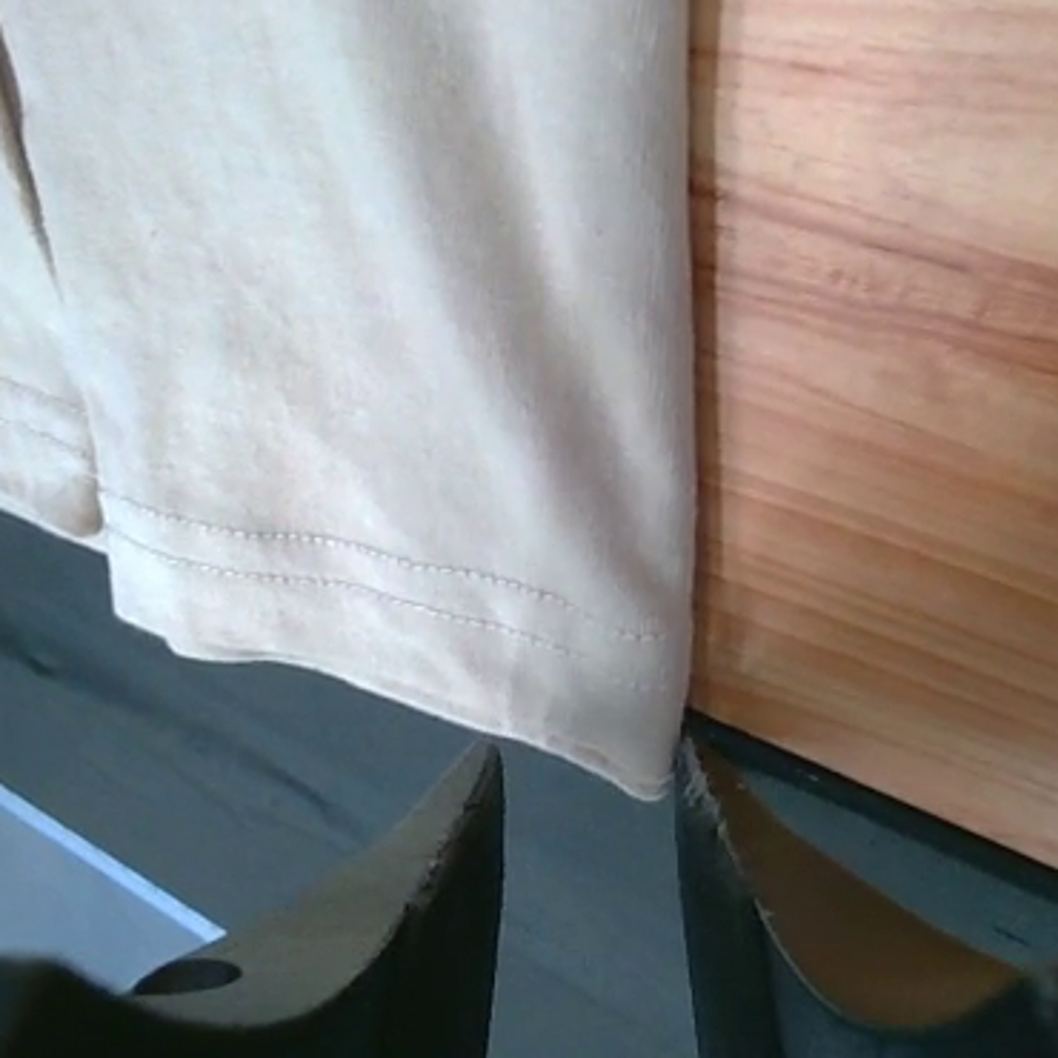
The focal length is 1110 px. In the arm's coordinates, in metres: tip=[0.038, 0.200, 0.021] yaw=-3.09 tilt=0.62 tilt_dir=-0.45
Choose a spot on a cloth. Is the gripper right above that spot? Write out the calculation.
Cloth: at (253, 264)
Where the gripper would land: (602, 769)
Offset right in the image ≈ -0.060 m
Offset up in the image ≈ 0.058 m
Image right, in the arm's axes = (cos(yaw), sin(yaw)) = (cos(-3.09), sin(-3.09)) = (-0.999, -0.052)
Image up, in the arm's axes = (-sin(yaw), cos(yaw)) = (0.052, -0.999)
Move = offset right × image right + offset up × image up = -0.060 × (-0.999, -0.052) + 0.058 × (0.052, -0.999) = (0.063, -0.055) m
Target = tip + move = (0.038, 0.200) + (0.063, -0.055) = (0.101, 0.145) m
Length of the move = √(0.063² + (-0.055)²) = 0.084 m
Lined up (within 0.02 m)? 0.084 ≥ 0.02, so no
